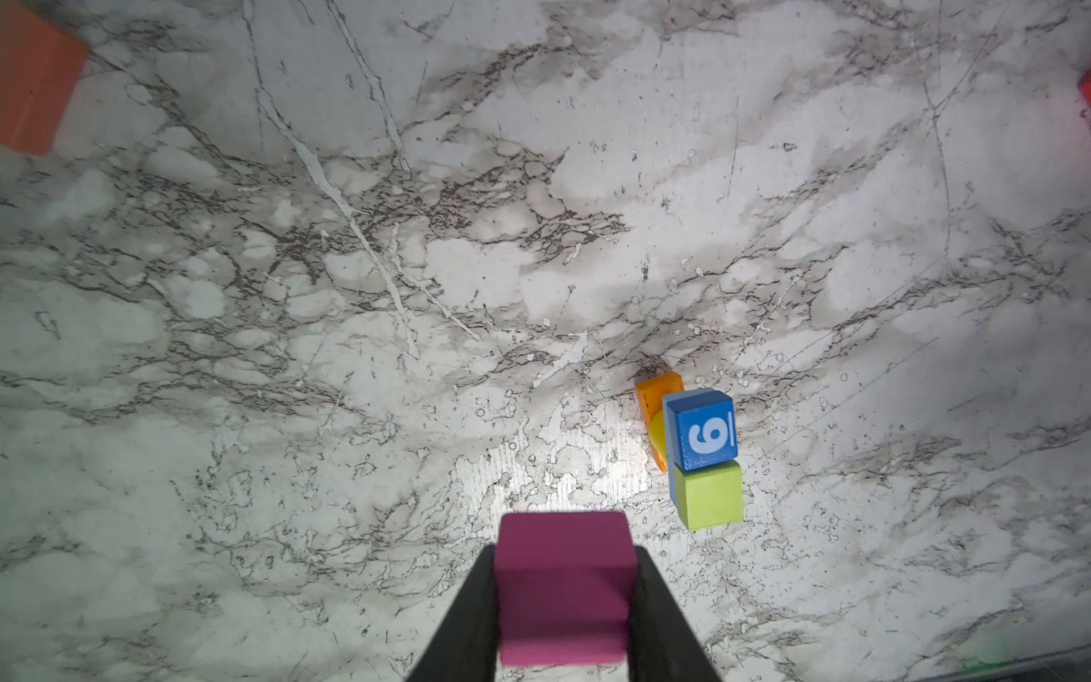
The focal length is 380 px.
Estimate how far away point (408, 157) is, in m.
0.22
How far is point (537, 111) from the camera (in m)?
0.22
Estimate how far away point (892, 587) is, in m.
0.32
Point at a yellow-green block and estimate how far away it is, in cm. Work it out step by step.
Location: (706, 489)
Opposite edges: (705, 467), (708, 527)
Apparent size = √((708 − 705)² + (527 − 467)²) = 60 px
Real size ≈ 3.0 cm
Depth = focal length × real size ÷ apparent size = 380 × 3.0 ÷ 60 = 19.0 cm
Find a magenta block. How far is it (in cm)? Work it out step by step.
Location: (566, 557)
Opposite edges: (497, 590), (633, 587)
Apparent size = √((633 − 497)² + (590 − 587)²) = 136 px
Real size ≈ 2.9 cm
Depth = focal length × real size ÷ apparent size = 380 × 2.9 ÷ 136 = 8.1 cm
